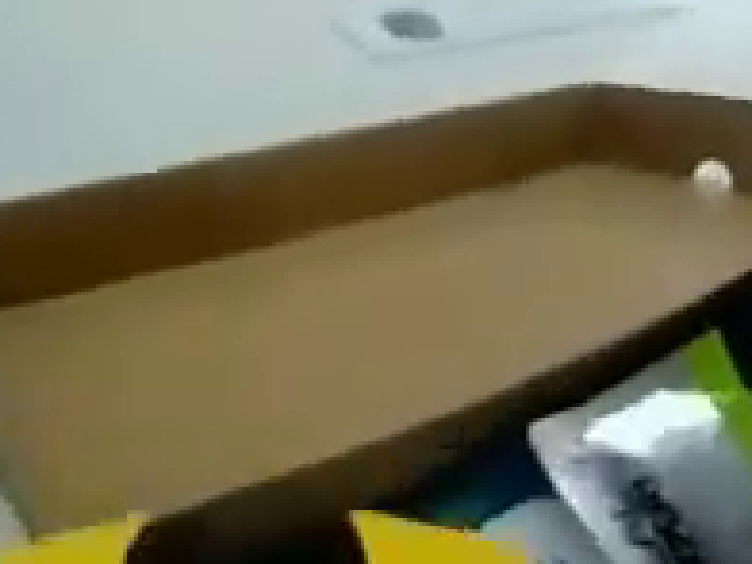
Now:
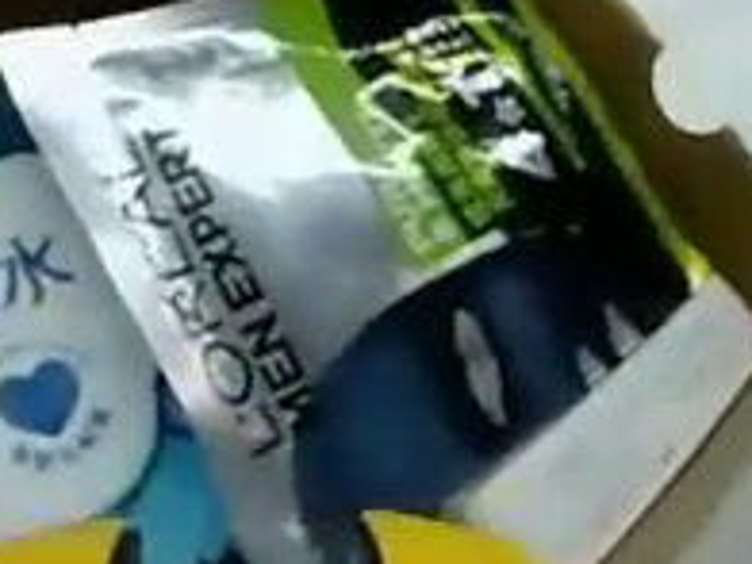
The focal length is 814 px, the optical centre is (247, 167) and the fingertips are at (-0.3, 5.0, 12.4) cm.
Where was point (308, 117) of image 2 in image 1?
[730, 444]
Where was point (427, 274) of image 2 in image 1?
out of view
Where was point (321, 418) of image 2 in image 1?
out of view
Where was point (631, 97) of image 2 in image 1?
out of view
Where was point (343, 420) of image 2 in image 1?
out of view
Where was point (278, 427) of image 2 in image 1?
out of view
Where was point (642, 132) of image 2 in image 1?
out of view
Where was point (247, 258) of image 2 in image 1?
[702, 557]
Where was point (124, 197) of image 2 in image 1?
[625, 528]
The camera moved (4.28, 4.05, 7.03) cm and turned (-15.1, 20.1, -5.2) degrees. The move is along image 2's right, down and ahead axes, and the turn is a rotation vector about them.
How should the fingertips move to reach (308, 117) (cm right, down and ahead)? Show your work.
Same point in image 1: (730, 444)
Lens distortion: too large to triangulate
Depth ≈ 17.4 cm
Right of the camera = (x - centre x) × depth / focal length = (308 - 247) × 17.4 / 814 = 1.3 cm
Down from the camera = (y - centre y) × depth / focal length = (117 - 167) × 17.4 / 814 = -1.1 cm
Offset = (right, down, depth) - fingertips = (1.3, -1.1, 17.4) - (-0.3, 5.0, 12.4) = (1.6, -6.1, 5.0) cm
Would the fingertips close on that exact spot? no
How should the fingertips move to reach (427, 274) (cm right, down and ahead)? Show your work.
Same point in image 1: out of view, so can't triangulate
Depth ≈ 16.5 cm
Right of the camera = (x - centre x) × depth / focal length = (427 - 247) × 16.5 / 814 = 3.6 cm
Down from the camera = (y - centre y) × depth / focal length = (274 - 167) × 16.5 / 814 = 2.2 cm
Offset = (right, down, depth) - fingertips = (3.6, 2.2, 16.5) - (-0.3, 5.0, 12.4) = (3.9, -2.8, 4.1) cm
Would the fingertips close on that exact spot? no
